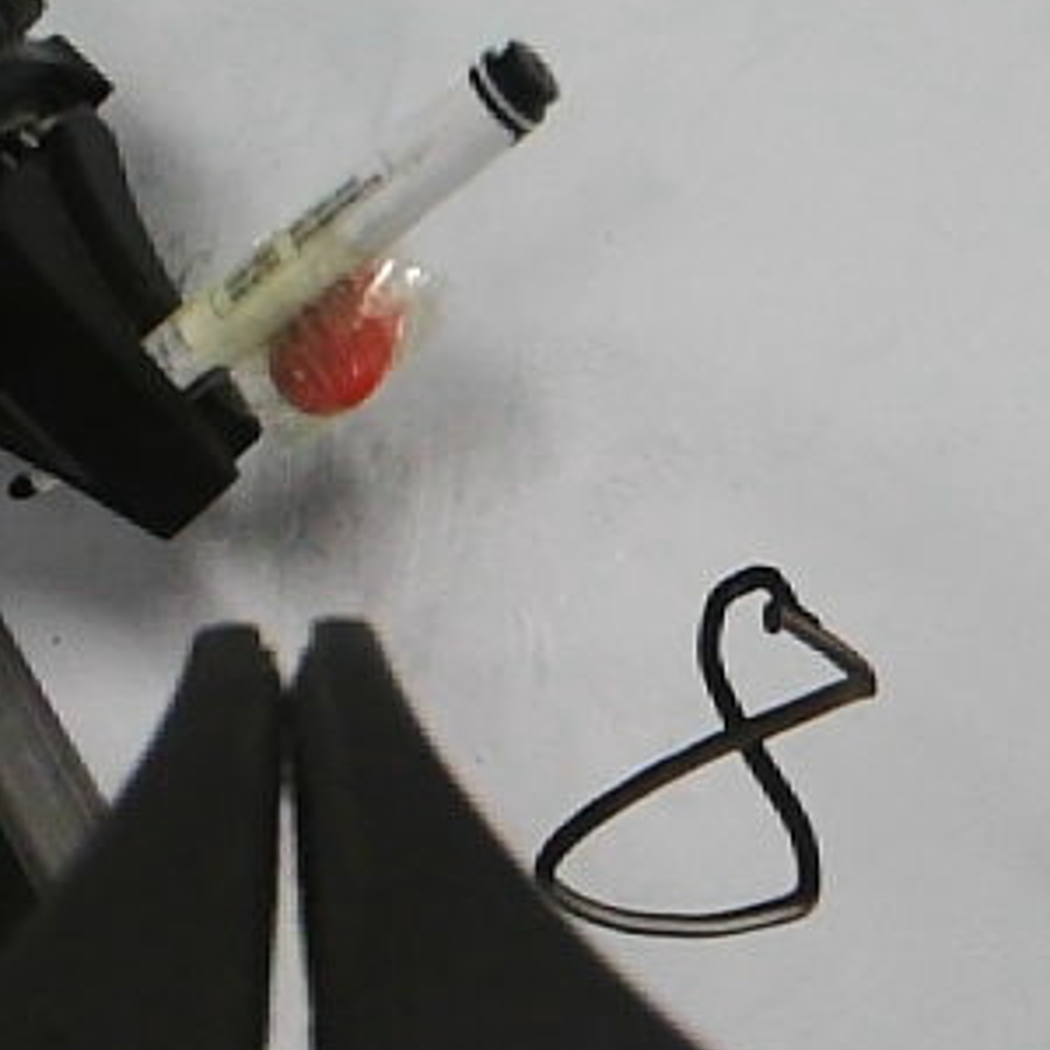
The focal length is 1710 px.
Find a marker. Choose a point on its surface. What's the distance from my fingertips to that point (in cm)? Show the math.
Where the fingertips would meet: pixel (303, 743), depth ≈ 11.7 cm
Marker: pixel (509, 89), depth ≈ 28.5 cm
Ahead = object depth - fingertip depth = 28.5 - 11.7 = 16.8 cm
Right of the fingertips ≈ 3.5 cm
Down from the fingertips ≈ -6.3 cm
Distance = √(ahead² + right² + down²) = √(16.8² + 3.5² + (-6.3)²) = 18.3 cm
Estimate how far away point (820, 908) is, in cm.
28.0
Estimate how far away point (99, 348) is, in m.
0.30
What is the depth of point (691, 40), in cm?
36.4
